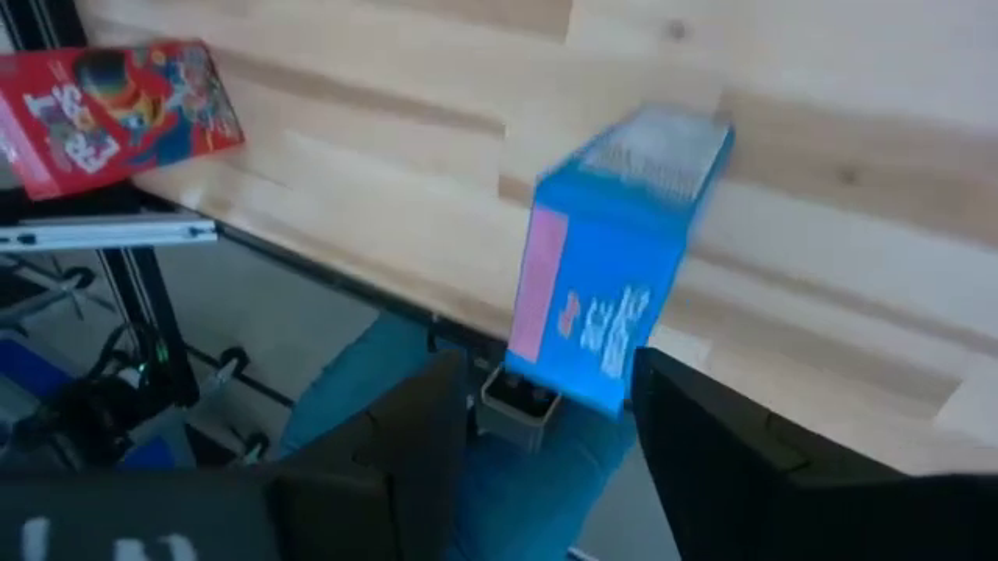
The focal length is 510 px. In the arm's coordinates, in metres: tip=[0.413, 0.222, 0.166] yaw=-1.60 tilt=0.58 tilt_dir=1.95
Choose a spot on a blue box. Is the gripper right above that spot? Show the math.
Blue box: at (618, 200)
Spot straight below the gripper: (619, 280)
Offset right in the picture ~ -0.005 m
Offset up in the picture ~ 0.021 m
Picture right, in the arm's axes = (cos(yaw), sin(yaw)) = (cos(-1.60), sin(-1.60)) = (-0.029, -1.000)
Picture up, in the arm's axes = (-sin(yaw), cos(yaw)) = (1.000, -0.029)
Move = offset right * picture right + offset up * picture up = -0.005 * (-0.029, -1.000) + 0.021 * (1.000, -0.029) = (0.021, 0.004) m
New position = tip + move = (0.413, 0.222) + (0.021, 0.004) = (0.434, 0.226) m
Distance to move = sqrt(0.021**2 + 0.004**2) = 0.021 m
Lined up (within 0.02 m)? 0.021 >= 0.02, so no
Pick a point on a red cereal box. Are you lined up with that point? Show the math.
Red cereal box: at (113, 111)
Spot straight below the gripper: (619, 280)
Offset right in the picture ~ -0.321 m
Offset up in the picture ~ 0.001 m
Picture right, in the arm's axes = (cos(yaw), sin(yaw)) = (cos(-1.60), sin(-1.60)) = (-0.029, -1.000)
Picture up, in the arm's axes = (-sin(yaw), cos(yaw)) = (1.000, -0.029)
Move = offset right * picture right + offset up * picture up = -0.321 * (-0.029, -1.000) + 0.001 * (1.000, -0.029) = (0.010, 0.321) m
New position = tip + move = (0.413, 0.222) + (0.010, 0.321) = (0.423, 0.543) m
Distance to move = sqrt(0.010**2 + 0.321**2) = 0.321 m
Lined up (within 0.02 m)? 0.321 >= 0.02, so no
